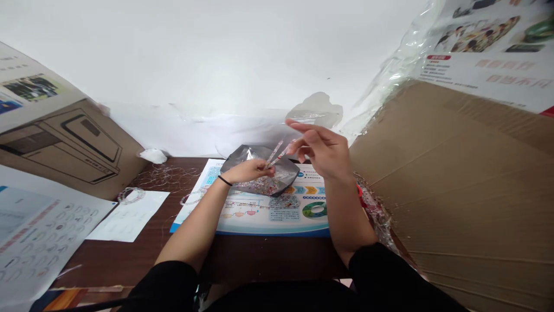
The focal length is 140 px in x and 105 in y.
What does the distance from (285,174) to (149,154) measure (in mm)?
449

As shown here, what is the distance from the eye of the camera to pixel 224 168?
1.368ft

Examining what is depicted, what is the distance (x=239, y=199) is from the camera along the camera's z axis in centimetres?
39.3

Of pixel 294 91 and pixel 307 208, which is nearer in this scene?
pixel 294 91

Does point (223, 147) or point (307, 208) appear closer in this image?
point (307, 208)

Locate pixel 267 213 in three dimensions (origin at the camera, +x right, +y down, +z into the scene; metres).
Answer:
(-0.020, 0.201, 0.366)

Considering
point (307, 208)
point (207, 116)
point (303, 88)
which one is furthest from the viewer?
point (307, 208)

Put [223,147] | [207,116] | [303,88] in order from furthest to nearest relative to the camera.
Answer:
1. [223,147]
2. [207,116]
3. [303,88]

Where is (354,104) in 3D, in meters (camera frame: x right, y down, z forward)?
(0.187, -0.162, 0.325)

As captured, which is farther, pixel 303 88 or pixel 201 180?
pixel 201 180

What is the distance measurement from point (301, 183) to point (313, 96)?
323 millimetres

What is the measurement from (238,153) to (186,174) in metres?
0.196

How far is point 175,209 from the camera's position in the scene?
36.8 centimetres

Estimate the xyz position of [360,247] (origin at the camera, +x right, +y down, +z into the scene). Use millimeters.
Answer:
(155, 218, 249)

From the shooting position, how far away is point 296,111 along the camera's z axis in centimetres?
34.1

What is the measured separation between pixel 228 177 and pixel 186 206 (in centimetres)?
19.8

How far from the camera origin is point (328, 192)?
0.839ft

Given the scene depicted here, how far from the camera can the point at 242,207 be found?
14.80 inches

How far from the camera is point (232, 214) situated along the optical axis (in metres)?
0.363

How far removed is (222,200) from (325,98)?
0.374 m

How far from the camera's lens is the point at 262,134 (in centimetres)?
39.9

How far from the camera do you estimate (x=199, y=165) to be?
48.2 centimetres

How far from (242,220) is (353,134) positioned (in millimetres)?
447
